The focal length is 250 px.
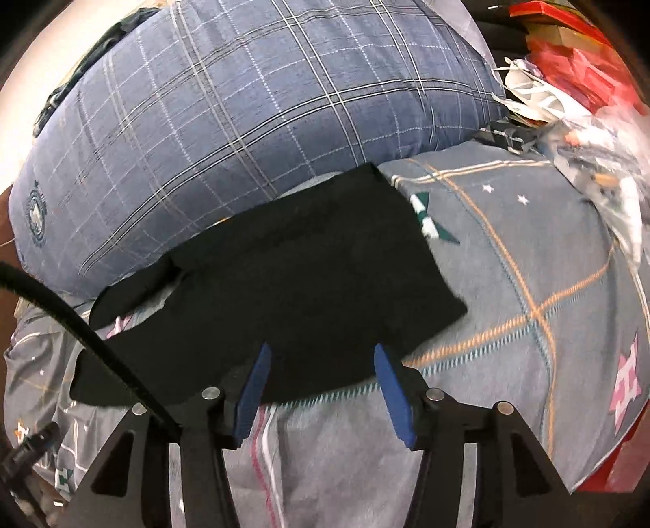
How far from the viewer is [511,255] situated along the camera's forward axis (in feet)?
0.619

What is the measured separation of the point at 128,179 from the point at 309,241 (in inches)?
13.82

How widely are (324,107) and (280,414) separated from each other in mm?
376

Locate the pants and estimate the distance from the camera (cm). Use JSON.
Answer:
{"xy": [284, 276], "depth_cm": 23.6}

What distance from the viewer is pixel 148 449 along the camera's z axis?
4.8 cm

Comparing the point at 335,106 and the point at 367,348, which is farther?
the point at 335,106

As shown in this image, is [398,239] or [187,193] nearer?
[398,239]

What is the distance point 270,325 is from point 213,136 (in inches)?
11.51

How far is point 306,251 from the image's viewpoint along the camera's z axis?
0.803 ft

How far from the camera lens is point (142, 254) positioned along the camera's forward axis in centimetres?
40.5

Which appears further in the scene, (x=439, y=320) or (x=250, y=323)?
(x=250, y=323)

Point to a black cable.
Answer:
[81,325]

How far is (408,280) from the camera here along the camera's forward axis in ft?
0.669

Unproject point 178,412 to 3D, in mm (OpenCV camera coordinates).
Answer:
(-46, 44, 64)

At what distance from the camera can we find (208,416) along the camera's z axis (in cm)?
6.5

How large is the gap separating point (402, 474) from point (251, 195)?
408mm

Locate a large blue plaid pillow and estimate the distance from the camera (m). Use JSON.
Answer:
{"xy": [244, 122], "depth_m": 0.299}

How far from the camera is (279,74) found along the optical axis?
26.2cm

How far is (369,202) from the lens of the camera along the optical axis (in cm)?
26.0

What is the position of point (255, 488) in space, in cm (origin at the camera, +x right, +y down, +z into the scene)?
(-5.6, 17.9, 15.2)
